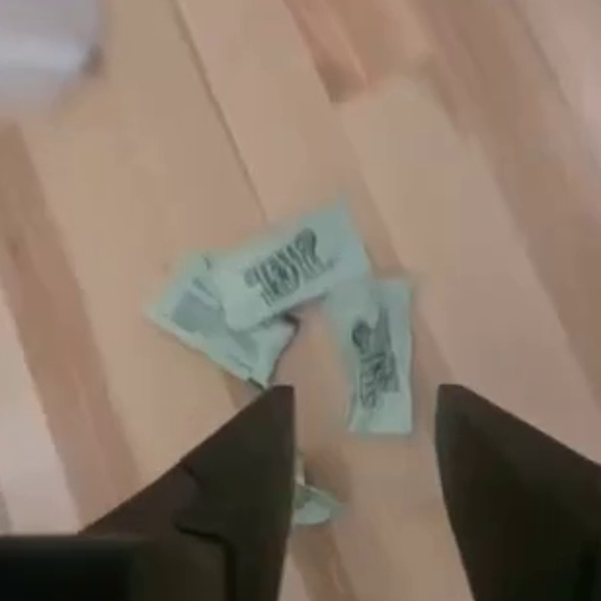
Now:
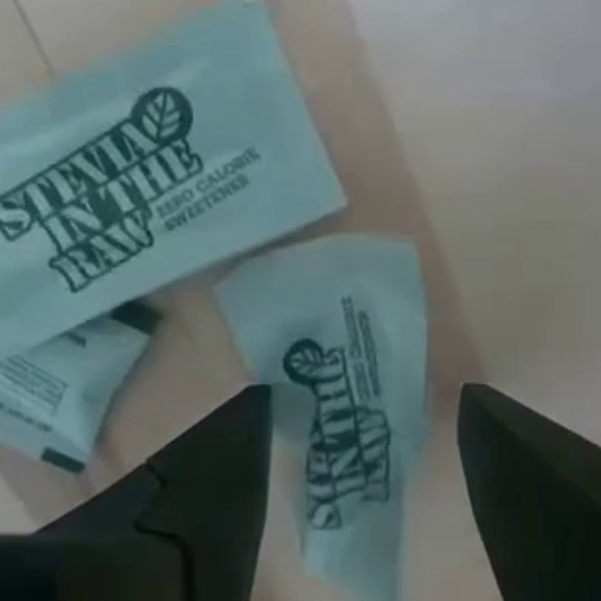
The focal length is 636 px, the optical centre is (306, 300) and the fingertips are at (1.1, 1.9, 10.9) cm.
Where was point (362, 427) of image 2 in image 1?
[383, 360]
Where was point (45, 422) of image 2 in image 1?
[251, 366]
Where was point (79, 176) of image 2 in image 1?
[274, 262]
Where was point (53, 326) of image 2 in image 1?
[259, 319]
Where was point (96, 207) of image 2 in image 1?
[279, 274]
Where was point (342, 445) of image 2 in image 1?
[374, 369]
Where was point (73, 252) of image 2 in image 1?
[269, 290]
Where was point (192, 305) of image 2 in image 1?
[312, 317]
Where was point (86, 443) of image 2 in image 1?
[266, 376]
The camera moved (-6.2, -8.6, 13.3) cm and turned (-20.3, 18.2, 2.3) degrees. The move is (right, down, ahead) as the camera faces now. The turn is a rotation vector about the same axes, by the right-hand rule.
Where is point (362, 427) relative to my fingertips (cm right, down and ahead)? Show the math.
Match in image 1: (383, 360)
Lens distortion: small
With the camera's turn undone = (383, 360) rotated by (20.3, -18.2, -2.3) degrees = (174, 129)
Parallax in y = 129 - 427 = -298 px
Pixels from centre = 129 - 300 = -171 px
Depth = (focal length * move down - pixels from centre * move ahead) / parallax = (636 * (-8.6) - (-171) * 13.3) / (-298) = (-5469.6 - (-2274.3)) / (-298) = -3195.3 / (-298) = 10.7 cm
Right of the camera = (x - centre x) * depth / focal length = (362 - 306) * 10.7 / 636 = 0.9 cm
Down from the camera = (y - centre y) * depth / focal length = (427 - 300) * 10.7 / 636 = 2.1 cm
From the fingertips = (right, down, depth) - fingertips = (0.9, 2.1, 10.7) - (1.1, 1.9, 10.9) = (-0.2, 0.2, -0.2) cm
Is that point where the fingertips would close? yes
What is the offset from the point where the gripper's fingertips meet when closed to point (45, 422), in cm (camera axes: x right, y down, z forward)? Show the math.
Match in image 1: (251, 366)
Lens distortion: small
With the camera's turn undone = (251, 366) rotated by (20.3, -18.2, -2.3) degrees = (26, 138)
Parallax in y = 138 - 422 = -284 px
Pixels from centre = 138 - 300 = -162 px
Depth = (focal length * move down - pixels from centre * move ahead) / parallax = (636 * (-8.6) - (-162) * 13.3) / (-284) = (-5469.6 - (-2154.6)) / (-284) = -3315 / (-284) = 11.7 cm
Right of the camera = (x - centre x) * depth / focal length = (45 - 306) * 11.7 / 636 = -4.8 cm
Down from the camera = (y - centre y) * depth / focal length = (422 - 300) * 11.7 / 636 = 2.2 cm
From the fingertips = (right, down, depth) - fingertips = (-4.8, 2.2, 11.7) - (1.1, 1.9, 10.9) = (-5.9, 0.3, 0.8) cm
Is that point where the fingertips would close? no
